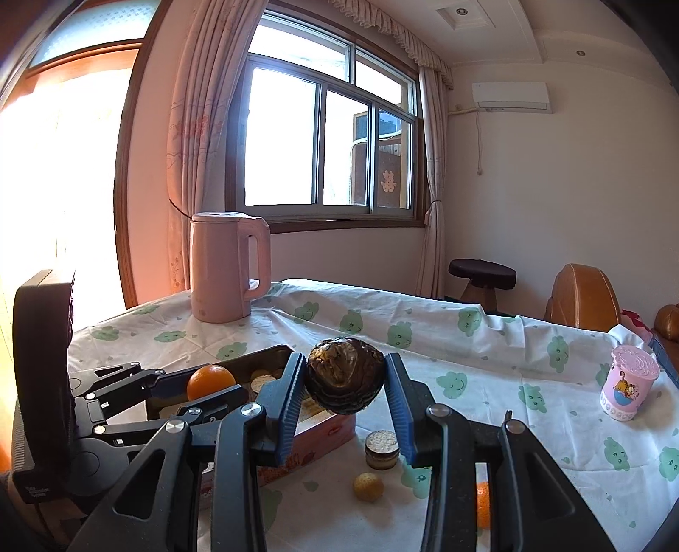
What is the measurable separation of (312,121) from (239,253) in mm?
1369

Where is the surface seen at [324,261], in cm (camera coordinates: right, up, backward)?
(-11.2, 19.6, -162.2)

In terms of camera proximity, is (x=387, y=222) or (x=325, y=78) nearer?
(x=325, y=78)

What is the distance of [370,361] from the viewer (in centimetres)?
11.0

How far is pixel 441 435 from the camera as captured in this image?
6.7 centimetres

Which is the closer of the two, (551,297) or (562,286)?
(562,286)

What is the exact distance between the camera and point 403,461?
0.692 feet

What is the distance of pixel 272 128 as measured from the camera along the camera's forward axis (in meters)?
1.236

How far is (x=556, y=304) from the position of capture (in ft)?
4.419

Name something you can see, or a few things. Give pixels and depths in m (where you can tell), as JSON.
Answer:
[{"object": "dark brown wrinkled fruit", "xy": [345, 380], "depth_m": 0.104}, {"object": "small yellow fruit", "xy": [368, 486], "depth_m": 0.167}, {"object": "pink cup", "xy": [628, 382]}, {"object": "tin", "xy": [262, 384]}]

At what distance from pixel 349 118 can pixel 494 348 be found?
1858 mm

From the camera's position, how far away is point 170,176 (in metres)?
0.826

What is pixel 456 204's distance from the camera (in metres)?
2.313

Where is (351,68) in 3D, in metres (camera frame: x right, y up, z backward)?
(0.069, 1.658, -1.393)

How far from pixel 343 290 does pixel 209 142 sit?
917 mm

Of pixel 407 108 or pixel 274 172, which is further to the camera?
pixel 407 108

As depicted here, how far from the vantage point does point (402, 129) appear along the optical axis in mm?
2035

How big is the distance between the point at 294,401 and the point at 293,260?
1418mm
